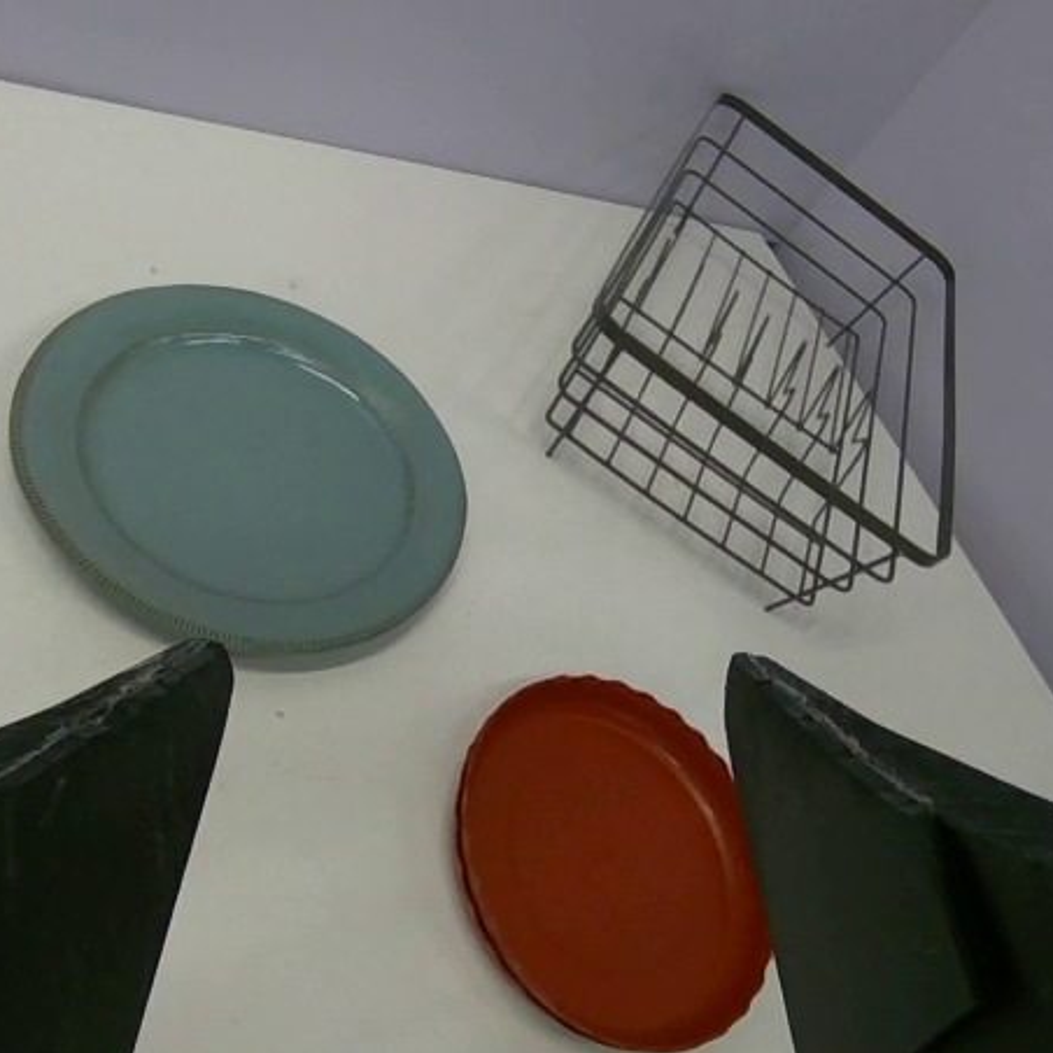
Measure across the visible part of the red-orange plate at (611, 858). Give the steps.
Actual size ~ 17.2 cm
Edge pixels: (561, 675), (648, 1052)
Apparent size = sqrt((648 - 561)**2 + (1052 - 675)**2) = 387 px
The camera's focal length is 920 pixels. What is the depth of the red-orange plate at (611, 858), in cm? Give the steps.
Depth = focal length * actual size / apparent size = 920 * 17.2 / 387 = 40.9 cm
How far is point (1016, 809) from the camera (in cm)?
8.3
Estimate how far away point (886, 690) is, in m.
0.608
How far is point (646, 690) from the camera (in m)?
0.507
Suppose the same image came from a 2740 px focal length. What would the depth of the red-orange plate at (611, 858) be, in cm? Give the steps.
Depth = focal length * actual size / apparent size = 2740 * 17.2 / 387 = 121.8 cm
